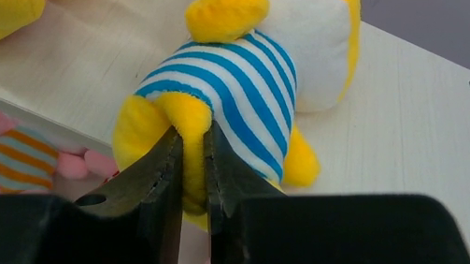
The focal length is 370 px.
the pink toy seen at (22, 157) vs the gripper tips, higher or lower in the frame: lower
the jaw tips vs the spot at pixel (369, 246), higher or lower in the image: higher
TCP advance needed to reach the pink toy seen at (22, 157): 11 centimetres
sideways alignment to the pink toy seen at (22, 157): 19 centimetres to the left
